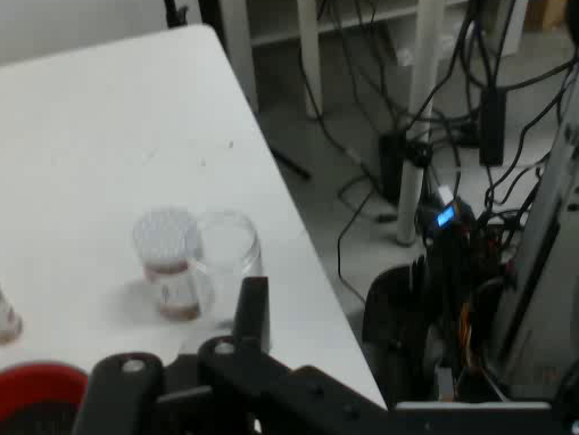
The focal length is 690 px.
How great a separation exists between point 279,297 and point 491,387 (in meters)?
0.456

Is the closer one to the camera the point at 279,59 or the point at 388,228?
the point at 388,228

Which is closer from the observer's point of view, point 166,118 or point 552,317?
point 552,317

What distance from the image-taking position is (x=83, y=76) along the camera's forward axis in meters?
1.004

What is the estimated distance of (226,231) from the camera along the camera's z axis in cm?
60.2

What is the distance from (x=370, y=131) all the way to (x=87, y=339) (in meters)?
1.086

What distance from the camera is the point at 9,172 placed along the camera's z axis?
0.889 meters

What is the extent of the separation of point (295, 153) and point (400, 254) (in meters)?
0.377

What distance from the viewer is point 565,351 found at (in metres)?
0.902

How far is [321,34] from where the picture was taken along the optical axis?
76.11 inches

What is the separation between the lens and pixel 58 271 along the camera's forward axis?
2.588 feet

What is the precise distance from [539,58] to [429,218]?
75.2 cm

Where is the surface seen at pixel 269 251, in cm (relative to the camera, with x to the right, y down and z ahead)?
(-2.4, 3.9, 79.3)

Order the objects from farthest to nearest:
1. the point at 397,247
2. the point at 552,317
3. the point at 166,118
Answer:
the point at 397,247 > the point at 166,118 > the point at 552,317

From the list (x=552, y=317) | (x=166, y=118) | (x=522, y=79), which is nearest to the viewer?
(x=552, y=317)

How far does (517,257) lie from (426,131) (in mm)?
375

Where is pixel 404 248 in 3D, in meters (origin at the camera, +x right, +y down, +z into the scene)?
(0.244, 0.067, 1.454)

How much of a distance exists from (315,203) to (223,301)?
0.951 m

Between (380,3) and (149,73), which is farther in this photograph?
(380,3)

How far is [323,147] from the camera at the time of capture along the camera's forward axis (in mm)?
1650

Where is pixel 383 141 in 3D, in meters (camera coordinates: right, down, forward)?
(0.225, -0.181, 1.633)

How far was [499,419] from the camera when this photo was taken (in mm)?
115

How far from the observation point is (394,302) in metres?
1.194
